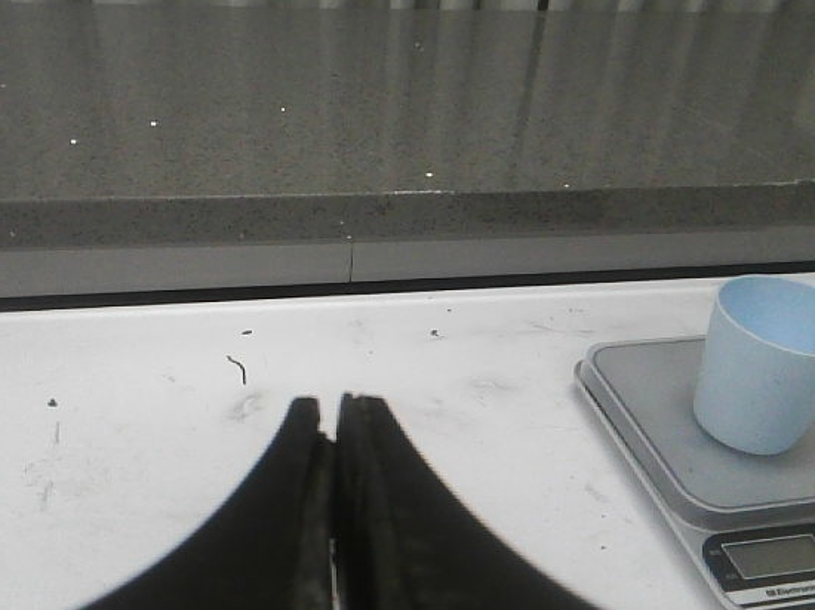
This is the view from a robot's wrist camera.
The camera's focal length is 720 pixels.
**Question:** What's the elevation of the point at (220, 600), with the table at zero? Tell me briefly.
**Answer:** Relative to the table, the height of the point at (220, 600) is 27.9cm.

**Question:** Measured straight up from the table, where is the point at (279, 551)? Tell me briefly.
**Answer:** The point at (279, 551) is 27.5cm above the table.

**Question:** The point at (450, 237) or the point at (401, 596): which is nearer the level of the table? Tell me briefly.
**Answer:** Of the point at (450, 237) and the point at (401, 596), the point at (450, 237) is lower.

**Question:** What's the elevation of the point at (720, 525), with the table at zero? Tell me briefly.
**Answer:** The point at (720, 525) is 2.5cm above the table.

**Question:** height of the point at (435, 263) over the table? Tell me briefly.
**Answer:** Relative to the table, the height of the point at (435, 263) is 2.5cm.

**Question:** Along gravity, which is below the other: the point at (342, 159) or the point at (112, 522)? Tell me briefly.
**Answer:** Of the point at (342, 159) and the point at (112, 522), the point at (112, 522) is lower.

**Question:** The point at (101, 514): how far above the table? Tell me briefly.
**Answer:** Relative to the table, the height of the point at (101, 514) is 0.0cm.

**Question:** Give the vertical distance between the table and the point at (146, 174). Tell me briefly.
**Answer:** Measured up from the table, the point at (146, 174) is at 9.4cm.

